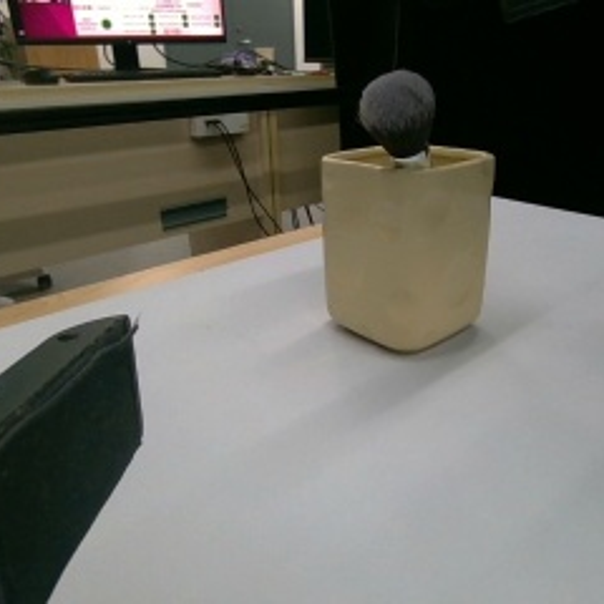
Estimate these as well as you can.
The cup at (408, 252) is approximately 4 inches in width.
